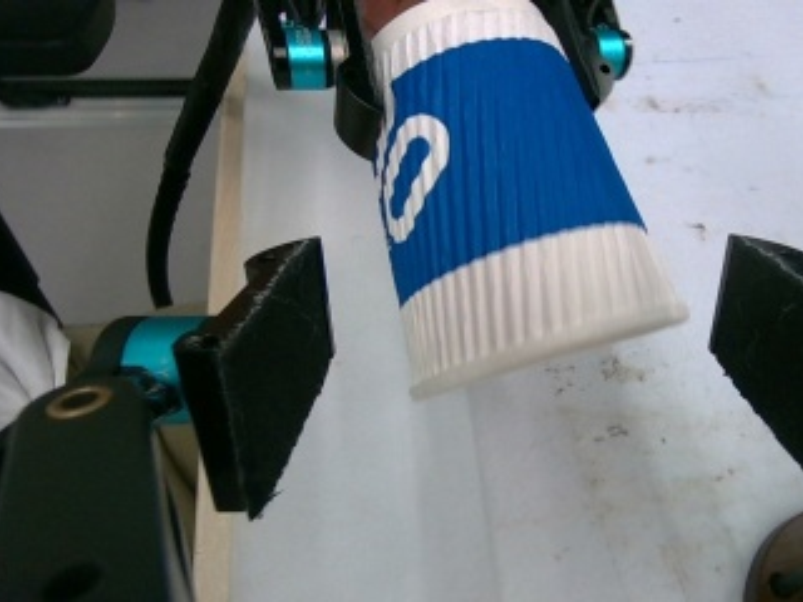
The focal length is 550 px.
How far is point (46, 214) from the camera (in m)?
1.101
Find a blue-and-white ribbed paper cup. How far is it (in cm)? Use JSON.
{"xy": [533, 282], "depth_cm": 10.2}
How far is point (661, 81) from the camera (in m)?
0.409
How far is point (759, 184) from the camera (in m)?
0.350
